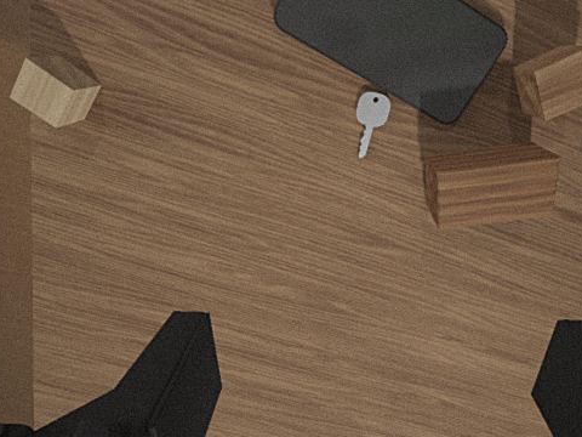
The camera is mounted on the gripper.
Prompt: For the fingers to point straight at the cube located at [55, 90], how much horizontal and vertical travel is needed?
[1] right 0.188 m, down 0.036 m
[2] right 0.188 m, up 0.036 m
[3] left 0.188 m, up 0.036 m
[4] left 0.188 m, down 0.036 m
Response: [3] left 0.188 m, up 0.036 m

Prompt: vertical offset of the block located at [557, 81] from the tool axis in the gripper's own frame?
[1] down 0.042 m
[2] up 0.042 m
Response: [2] up 0.042 m

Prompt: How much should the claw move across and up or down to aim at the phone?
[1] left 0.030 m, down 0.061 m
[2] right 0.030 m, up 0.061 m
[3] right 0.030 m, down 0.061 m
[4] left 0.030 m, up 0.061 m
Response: [2] right 0.030 m, up 0.061 m

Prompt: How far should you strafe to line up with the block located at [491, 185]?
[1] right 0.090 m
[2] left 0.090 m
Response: [1] right 0.090 m

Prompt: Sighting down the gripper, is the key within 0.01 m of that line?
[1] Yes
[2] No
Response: [2] No

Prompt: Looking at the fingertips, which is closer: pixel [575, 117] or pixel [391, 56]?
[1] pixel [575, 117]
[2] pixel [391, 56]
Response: [2] pixel [391, 56]

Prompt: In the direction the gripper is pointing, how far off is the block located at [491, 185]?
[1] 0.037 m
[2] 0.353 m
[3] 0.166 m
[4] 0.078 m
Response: [3] 0.166 m

